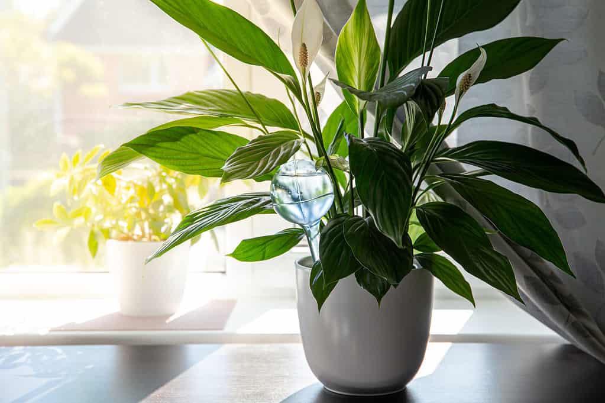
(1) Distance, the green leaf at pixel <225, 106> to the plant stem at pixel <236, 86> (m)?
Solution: Roughly 0.06 m
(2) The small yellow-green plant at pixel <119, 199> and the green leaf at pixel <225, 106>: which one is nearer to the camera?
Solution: The green leaf
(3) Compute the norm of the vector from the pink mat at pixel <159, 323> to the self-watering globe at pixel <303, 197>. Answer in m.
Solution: Roughly 0.52 m
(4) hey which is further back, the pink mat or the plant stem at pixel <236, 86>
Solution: The pink mat
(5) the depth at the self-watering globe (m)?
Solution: Roughly 1.07 m
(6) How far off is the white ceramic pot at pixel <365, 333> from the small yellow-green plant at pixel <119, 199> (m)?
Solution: Roughly 0.56 m
